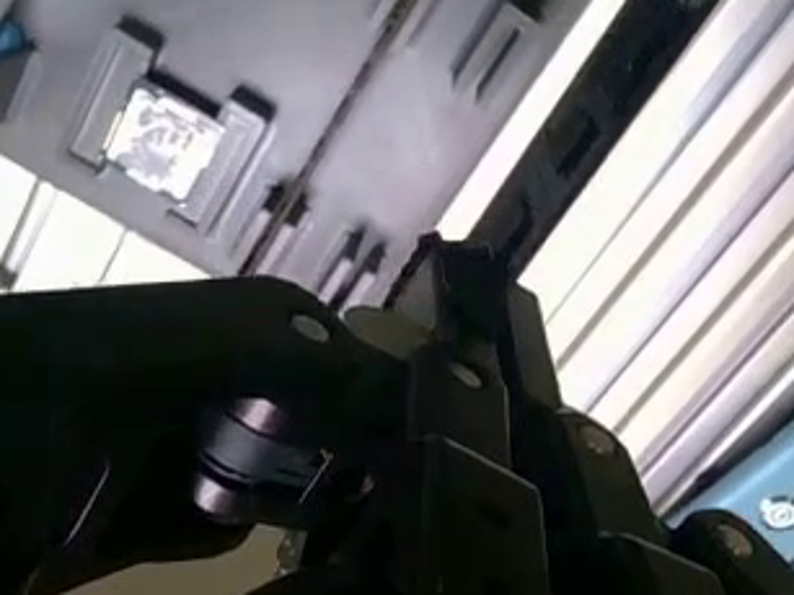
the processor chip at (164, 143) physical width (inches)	1.5
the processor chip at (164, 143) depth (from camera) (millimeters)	382
